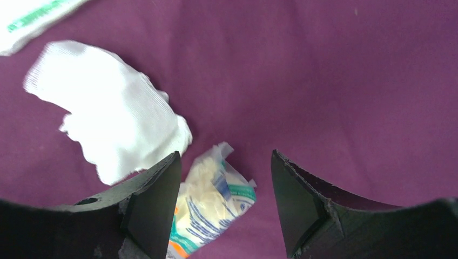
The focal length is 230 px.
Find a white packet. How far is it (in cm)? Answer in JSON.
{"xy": [216, 196], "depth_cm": 16.9}
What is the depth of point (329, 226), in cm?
6.4
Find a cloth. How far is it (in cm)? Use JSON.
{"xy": [125, 125], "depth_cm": 14.9}
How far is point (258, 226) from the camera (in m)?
0.236
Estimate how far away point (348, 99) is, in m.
0.187
